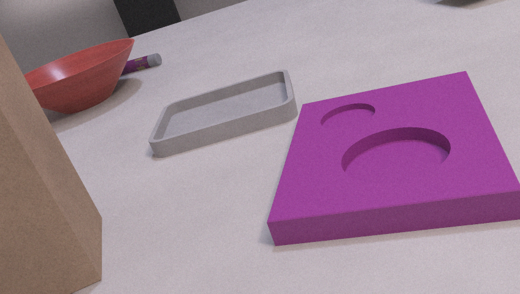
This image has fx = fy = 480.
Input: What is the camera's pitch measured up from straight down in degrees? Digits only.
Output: 65
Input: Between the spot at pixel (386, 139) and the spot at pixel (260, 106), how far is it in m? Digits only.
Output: 0.129
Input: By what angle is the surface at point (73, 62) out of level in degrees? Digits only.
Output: 46
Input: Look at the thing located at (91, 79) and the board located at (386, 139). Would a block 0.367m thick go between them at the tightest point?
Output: Nope.
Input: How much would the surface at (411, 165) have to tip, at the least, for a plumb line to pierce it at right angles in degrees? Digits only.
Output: 0
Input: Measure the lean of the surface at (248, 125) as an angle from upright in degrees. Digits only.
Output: 0
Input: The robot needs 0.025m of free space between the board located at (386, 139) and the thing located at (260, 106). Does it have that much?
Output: Nope.
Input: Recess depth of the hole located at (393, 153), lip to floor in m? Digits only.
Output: 0.007
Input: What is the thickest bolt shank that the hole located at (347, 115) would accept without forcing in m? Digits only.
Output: 0.031
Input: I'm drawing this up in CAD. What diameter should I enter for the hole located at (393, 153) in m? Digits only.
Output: 0.049
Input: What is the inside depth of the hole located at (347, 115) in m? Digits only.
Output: 0.004
